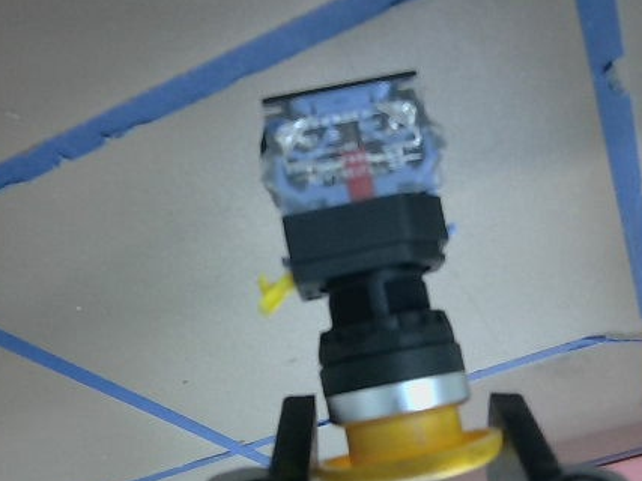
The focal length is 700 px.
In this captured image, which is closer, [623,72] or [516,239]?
[623,72]

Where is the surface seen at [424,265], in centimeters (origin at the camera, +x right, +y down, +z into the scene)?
(2.0, 0.5, 13.8)

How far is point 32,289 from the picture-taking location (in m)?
0.257

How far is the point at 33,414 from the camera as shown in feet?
1.124

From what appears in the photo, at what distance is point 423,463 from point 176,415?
0.858ft

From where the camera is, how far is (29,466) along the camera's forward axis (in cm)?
39.9

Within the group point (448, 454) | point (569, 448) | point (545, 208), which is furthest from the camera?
point (569, 448)

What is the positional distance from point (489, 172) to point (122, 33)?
0.122 metres

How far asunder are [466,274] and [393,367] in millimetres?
162

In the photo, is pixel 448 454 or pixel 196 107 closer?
pixel 448 454

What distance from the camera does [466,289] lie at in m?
0.293

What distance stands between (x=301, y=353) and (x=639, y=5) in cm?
20.5

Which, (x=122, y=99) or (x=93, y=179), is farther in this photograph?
(x=93, y=179)

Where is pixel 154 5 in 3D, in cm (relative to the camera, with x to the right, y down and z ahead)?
(-3.9, -5.5, 16.8)

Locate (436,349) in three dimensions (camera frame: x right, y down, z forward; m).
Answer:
(0.022, 0.020, 0.131)

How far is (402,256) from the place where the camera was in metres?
0.131

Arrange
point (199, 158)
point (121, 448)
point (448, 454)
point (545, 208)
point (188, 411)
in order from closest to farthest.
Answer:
point (448, 454) → point (199, 158) → point (545, 208) → point (188, 411) → point (121, 448)

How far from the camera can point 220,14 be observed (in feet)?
0.563

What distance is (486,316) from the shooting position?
0.316 metres

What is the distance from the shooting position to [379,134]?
0.136 metres

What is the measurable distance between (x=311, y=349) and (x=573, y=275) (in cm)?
12.0

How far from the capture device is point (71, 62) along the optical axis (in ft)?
0.586

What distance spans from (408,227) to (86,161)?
115 millimetres
